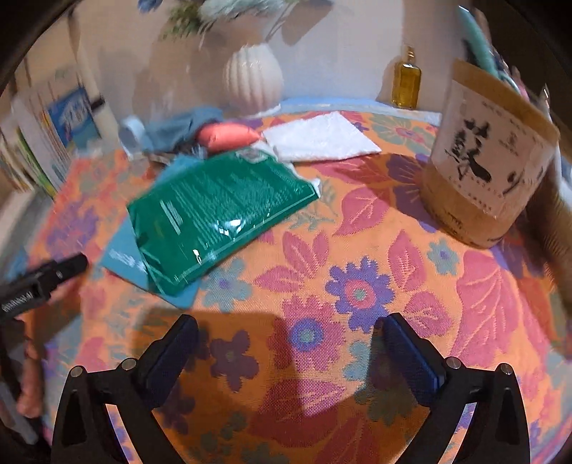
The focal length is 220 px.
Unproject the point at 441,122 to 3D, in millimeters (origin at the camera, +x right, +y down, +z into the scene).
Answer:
(110, -93, 109)

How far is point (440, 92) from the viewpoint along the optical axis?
28.0 centimetres

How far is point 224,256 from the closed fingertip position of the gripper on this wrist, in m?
0.054

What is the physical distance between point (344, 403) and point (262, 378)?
0.043 metres

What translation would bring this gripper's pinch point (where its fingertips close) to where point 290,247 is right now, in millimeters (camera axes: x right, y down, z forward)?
(0, -40, 13)

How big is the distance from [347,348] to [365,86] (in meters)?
0.440

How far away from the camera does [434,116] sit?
0.264m

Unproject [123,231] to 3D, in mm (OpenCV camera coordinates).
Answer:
(-131, -17, 137)

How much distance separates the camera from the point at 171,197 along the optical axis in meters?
0.144

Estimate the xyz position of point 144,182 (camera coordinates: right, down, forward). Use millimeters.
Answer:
(-175, -85, 216)

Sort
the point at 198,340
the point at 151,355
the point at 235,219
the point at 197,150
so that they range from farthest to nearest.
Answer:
the point at 197,150 > the point at 235,219 > the point at 198,340 > the point at 151,355

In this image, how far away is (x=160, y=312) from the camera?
0.122 m

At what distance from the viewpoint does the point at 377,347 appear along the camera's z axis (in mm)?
102

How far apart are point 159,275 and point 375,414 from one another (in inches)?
5.67

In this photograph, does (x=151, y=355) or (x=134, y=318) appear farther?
(x=134, y=318)

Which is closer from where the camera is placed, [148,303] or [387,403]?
[387,403]

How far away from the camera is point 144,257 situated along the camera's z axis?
0.402ft

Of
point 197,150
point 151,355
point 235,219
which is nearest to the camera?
point 151,355

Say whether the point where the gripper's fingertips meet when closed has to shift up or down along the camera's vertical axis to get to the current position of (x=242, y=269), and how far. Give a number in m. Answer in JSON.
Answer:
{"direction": "up", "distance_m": 0.026}

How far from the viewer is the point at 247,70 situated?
213 millimetres

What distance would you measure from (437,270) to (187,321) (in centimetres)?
15.2

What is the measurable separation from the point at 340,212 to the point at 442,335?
109mm

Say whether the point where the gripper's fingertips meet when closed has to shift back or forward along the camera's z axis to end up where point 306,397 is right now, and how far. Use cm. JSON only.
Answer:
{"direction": "back", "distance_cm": 3.8}

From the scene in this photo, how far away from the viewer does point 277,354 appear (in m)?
0.105

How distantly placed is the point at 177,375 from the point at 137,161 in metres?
0.316

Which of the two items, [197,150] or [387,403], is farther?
[197,150]

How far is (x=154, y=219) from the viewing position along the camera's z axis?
134 millimetres
